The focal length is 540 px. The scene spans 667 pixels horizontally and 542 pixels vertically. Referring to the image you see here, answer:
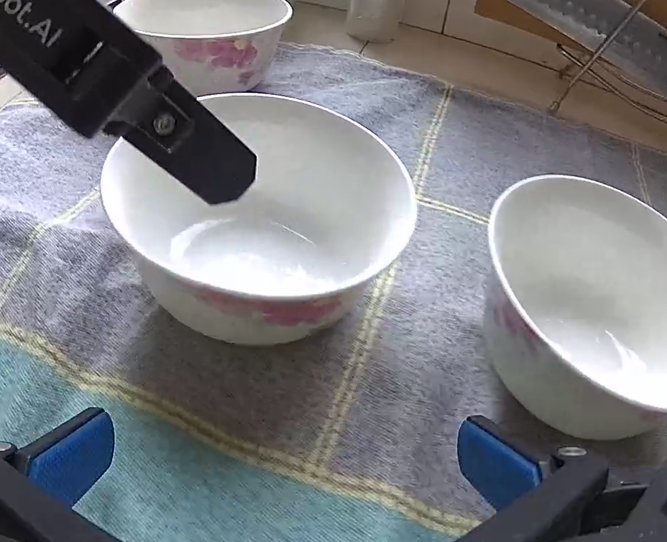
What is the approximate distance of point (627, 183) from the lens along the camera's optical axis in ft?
1.058

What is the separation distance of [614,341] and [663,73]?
24.9cm

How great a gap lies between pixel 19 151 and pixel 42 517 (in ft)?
0.866

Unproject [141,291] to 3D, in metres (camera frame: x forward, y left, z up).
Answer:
(0.203, 0.076, -0.008)

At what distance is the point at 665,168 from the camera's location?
0.350 metres

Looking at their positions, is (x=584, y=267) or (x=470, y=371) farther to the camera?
(x=584, y=267)

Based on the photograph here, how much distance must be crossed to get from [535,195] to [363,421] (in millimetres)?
110

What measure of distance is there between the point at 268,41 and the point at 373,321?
7.05 inches

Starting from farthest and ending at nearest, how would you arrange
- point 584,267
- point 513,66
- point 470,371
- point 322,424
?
1. point 513,66
2. point 584,267
3. point 470,371
4. point 322,424

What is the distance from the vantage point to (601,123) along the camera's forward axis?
14.89 inches

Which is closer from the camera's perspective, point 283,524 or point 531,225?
point 283,524

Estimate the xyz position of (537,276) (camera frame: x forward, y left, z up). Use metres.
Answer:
(0.225, -0.090, -0.002)

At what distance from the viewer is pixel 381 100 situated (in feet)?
1.083

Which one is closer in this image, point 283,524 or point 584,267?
point 283,524

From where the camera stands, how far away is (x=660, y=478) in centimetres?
7.3

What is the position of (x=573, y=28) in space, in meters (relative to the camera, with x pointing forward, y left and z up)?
(0.343, -0.182, 0.181)

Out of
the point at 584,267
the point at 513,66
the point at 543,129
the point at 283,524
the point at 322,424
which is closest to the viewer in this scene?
the point at 283,524

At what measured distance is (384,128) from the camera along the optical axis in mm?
318

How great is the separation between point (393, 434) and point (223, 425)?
0.190 ft

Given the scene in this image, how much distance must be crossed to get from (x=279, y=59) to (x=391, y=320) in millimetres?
239

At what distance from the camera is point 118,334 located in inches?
7.34

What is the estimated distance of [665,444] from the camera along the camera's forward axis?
188 millimetres

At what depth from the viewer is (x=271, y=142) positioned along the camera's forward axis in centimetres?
22.1
